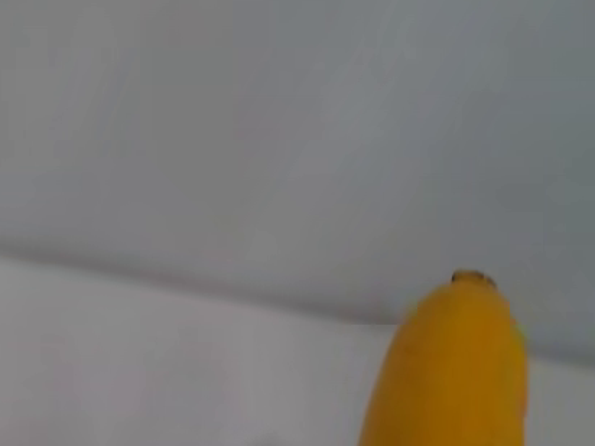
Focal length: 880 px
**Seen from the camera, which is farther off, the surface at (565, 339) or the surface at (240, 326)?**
The surface at (565, 339)

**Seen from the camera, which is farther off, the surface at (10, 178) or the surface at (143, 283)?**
The surface at (143, 283)

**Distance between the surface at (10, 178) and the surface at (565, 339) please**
31.5 centimeters

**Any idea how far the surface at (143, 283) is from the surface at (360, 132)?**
13.0 centimeters

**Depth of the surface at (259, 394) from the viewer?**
39.1 centimeters

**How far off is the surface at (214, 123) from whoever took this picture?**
34.4 centimeters

